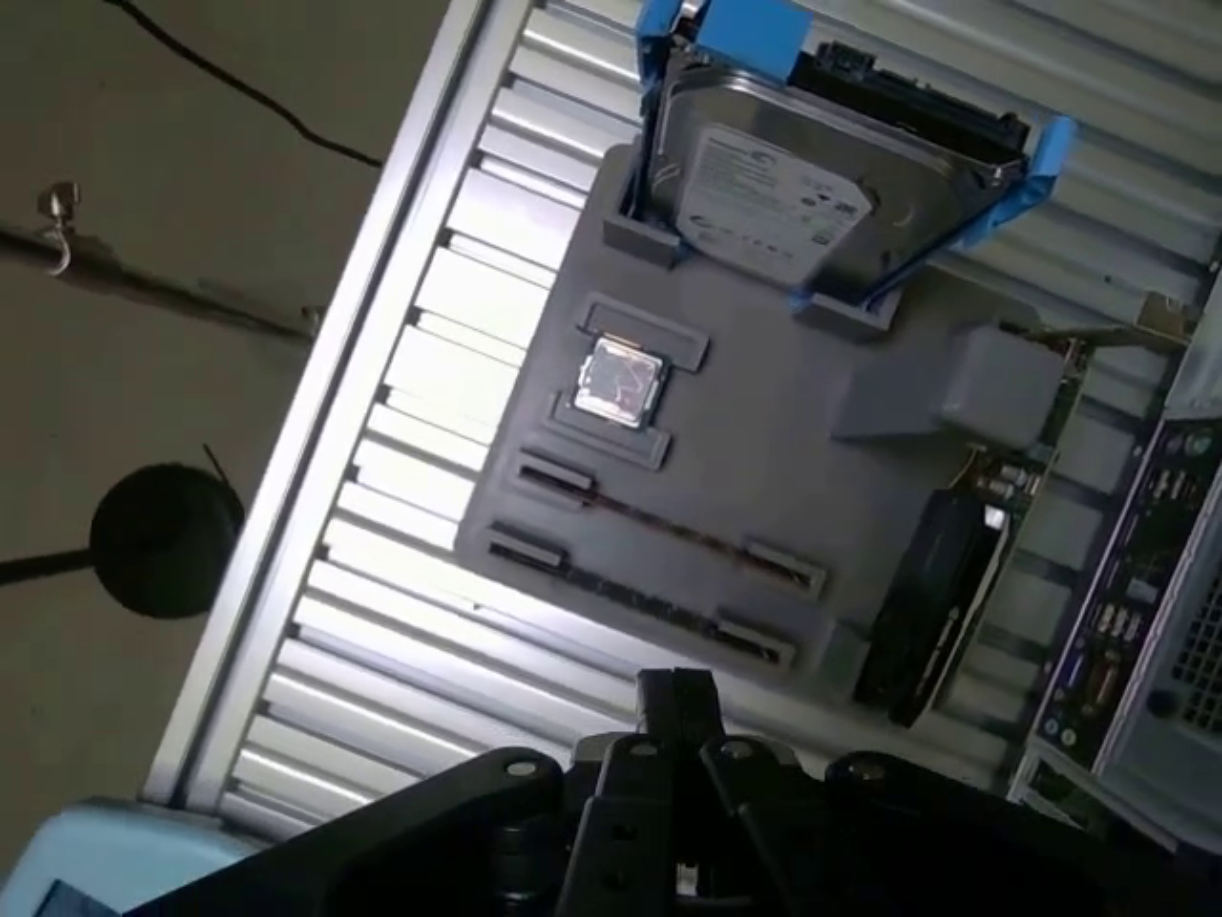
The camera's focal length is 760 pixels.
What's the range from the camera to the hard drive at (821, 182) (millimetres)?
About 233 mm.
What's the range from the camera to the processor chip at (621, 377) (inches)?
About 13.1 in.
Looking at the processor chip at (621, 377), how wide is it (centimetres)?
About 3.6 cm.
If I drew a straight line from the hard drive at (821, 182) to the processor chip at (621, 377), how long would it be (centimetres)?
About 12.8 cm.
